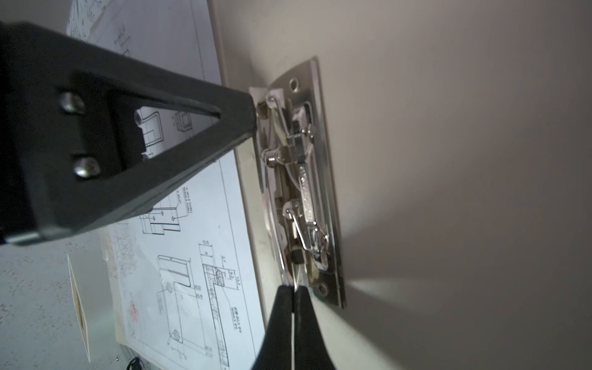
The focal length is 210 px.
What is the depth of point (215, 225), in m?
0.139
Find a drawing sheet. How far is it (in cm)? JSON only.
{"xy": [183, 270], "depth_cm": 16.9}
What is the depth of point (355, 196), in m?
0.081
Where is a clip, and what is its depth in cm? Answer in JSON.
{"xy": [294, 167], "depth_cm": 9.2}
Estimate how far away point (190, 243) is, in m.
0.159
